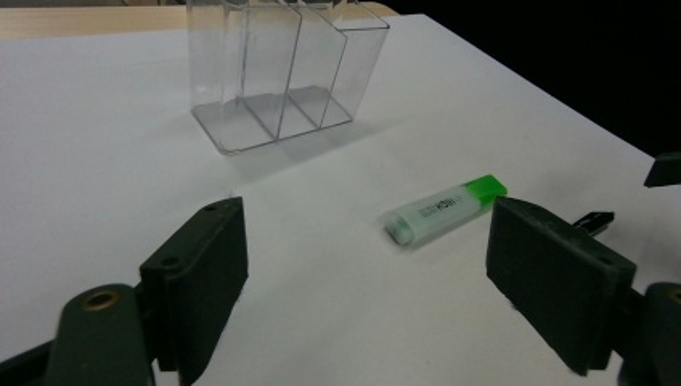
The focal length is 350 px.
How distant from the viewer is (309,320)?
18.0 centimetres

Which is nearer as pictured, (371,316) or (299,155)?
(371,316)

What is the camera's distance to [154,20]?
1.248 feet

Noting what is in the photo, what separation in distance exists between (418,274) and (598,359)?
151 mm

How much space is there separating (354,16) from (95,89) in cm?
19.8

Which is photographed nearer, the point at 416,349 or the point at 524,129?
the point at 416,349

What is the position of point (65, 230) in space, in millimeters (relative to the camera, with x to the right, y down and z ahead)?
(-140, 19, 176)

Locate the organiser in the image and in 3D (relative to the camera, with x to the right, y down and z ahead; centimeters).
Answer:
(281, 73), at (-3.7, -7.6, 22.0)

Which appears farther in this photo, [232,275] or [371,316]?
[371,316]

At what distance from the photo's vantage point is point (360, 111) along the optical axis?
32.9 centimetres

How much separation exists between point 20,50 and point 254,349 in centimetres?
28.3

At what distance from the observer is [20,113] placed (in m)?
0.217

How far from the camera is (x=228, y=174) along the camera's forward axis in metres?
0.232

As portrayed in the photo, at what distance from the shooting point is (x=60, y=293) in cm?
15.6

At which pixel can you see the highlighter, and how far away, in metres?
[445, 209], 0.247 metres

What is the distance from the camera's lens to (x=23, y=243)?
166 mm

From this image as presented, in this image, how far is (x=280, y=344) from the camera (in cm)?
16.8

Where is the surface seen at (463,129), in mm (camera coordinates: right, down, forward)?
(127, -66, 361)

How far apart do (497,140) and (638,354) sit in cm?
33.3
